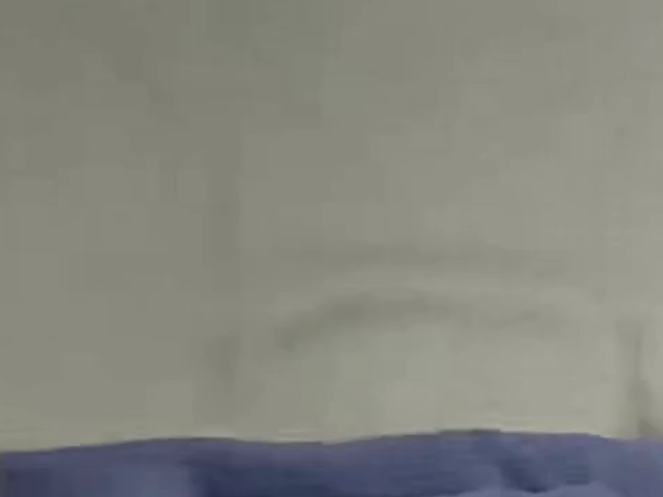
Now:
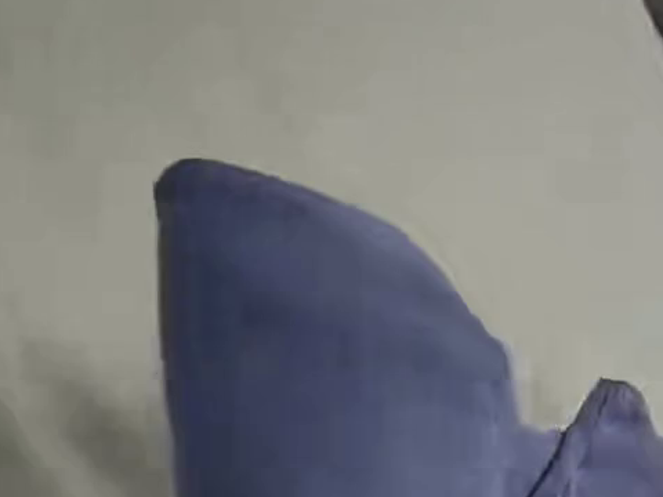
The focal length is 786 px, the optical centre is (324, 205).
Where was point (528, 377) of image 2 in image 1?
[591, 354]
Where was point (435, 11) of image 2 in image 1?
out of view
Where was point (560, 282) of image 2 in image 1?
[634, 233]
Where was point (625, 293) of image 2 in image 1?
out of view
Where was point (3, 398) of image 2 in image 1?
out of view
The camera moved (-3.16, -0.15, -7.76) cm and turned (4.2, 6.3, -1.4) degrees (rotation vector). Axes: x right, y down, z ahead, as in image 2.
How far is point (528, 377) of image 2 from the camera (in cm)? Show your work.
Match in image 1: (591, 354)
Lens distortion: too large to triangulate
Depth by eye ≈ 41.1 cm
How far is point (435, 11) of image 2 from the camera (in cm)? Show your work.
Match in image 1: out of view, so can't triangulate
Depth by eye ≈ 53.6 cm
